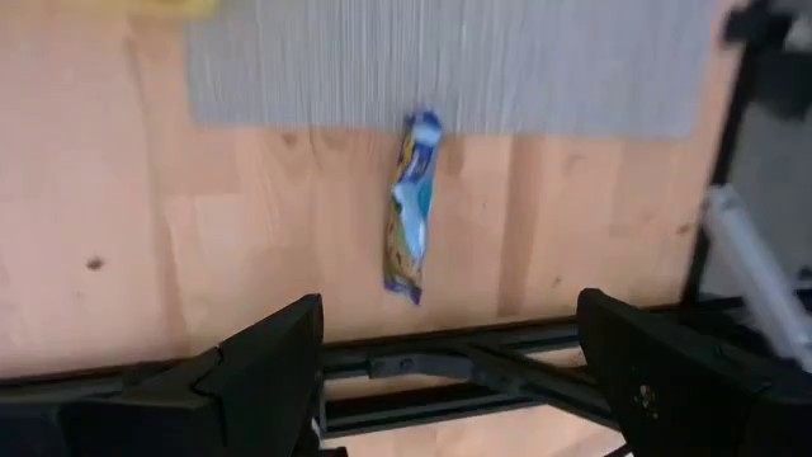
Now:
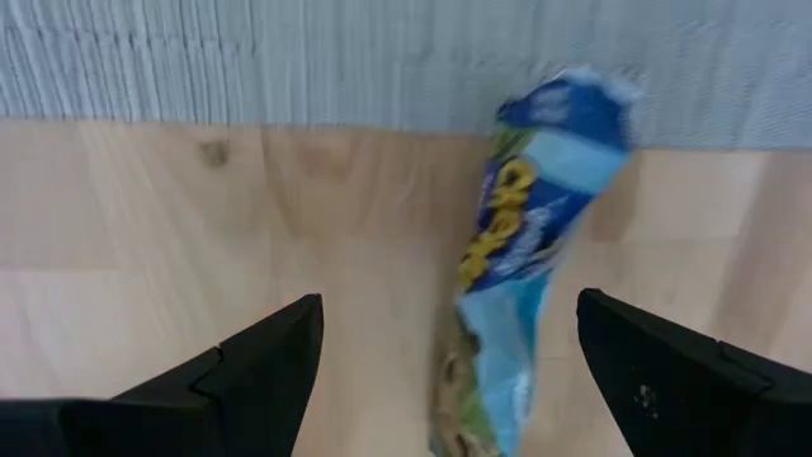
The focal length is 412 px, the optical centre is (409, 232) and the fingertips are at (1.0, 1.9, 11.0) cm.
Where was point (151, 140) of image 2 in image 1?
[263, 134]
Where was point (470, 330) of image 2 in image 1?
[397, 201]
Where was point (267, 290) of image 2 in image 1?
[307, 202]
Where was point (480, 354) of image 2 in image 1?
[402, 212]
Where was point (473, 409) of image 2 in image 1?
[402, 238]
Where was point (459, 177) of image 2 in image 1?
[390, 146]
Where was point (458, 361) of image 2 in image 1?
[394, 220]
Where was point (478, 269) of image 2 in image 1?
[399, 175]
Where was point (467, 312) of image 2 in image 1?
[396, 194]
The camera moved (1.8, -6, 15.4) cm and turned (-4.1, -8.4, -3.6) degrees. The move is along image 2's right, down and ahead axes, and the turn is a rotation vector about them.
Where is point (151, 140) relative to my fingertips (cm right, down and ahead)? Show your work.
In image 1: (263, 134)
Lens distortion: small
With the camera's turn undone = (263, 134) rotated by (4.1, 8.4, 3.6) degrees = (333, 100)
Shift in x = 333 - 151 = 182 px
Pixels from centre = 333 - 409 = -76 px
Depth = (focal length * move right - pixels from centre * move ahead) / shift = (412 * 1.8 - (-76) * 15.4) / 182 = (741.6 - (-1170.4)) / 182 = 1912 / 182 = 10.5 cm
Right of the camera = (x - centre x) * depth / focal length = (151 - 409) * 10.5 / 412 = -6.6 cm
Down from the camera = (y - centre y) * depth / focal length = (140 - 232) * 10.5 / 412 = -2.3 cm
From the fingertips = (right, down, depth) - fingertips = (-6.6, -2.3, 10.5) - (1.0, 1.9, 11.0) = (-7.6, -4.2, -0.5) cm
Between the fingers? no
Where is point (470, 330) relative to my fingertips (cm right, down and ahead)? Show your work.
In image 1: (397, 201)
Lens distortion: small
With the camera's turn undone = (397, 201) rotated by (4.1, 8.4, 3.6) degrees = (461, 172)
Shift in y = 172 - 330 = -158 px
Pixels from centre = 172 - 232 = -60 px
Depth = (focal length * move down - pixels from centre * move ahead) / shift = (412 * (-6) - (-60) * 15.4) / (-158) = (-2472 - (-924)) / (-158) = -1548 / (-158) = 9.8 cm
Right of the camera = (x - centre x) * depth / focal length = (470 - 409) * 9.8 / 412 = 1.5 cm
Down from the camera = (y - centre y) * depth / focal length = (330 - 232) * 9.8 / 412 = 2.3 cm
From the fingertips = (right, down, depth) - fingertips = (1.5, 2.3, 9.8) - (1.0, 1.9, 11.0) = (0.5, 0.4, -1.2) cm
Between the fingers? yes
